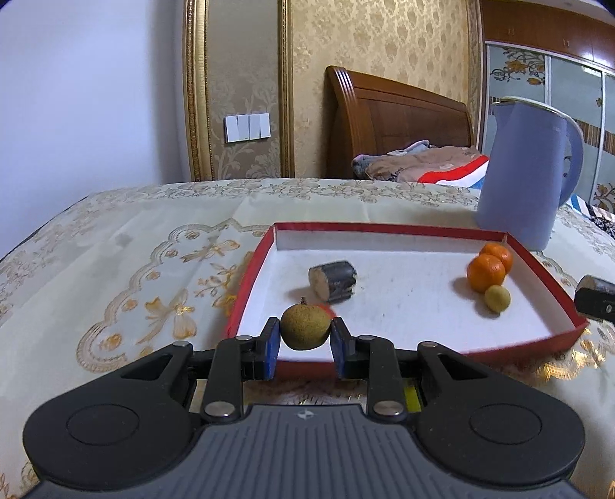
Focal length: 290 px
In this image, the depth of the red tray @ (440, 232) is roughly 33.5 centimeters.
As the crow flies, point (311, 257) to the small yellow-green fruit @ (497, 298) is 20.9 centimeters.
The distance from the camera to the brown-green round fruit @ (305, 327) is 14.0 centimeters.
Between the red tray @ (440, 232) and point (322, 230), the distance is 15.0 centimeters.
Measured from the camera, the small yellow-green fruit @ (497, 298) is 23.2 centimeters away.
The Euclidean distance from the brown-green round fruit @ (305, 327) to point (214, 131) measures 87.5 centimeters.
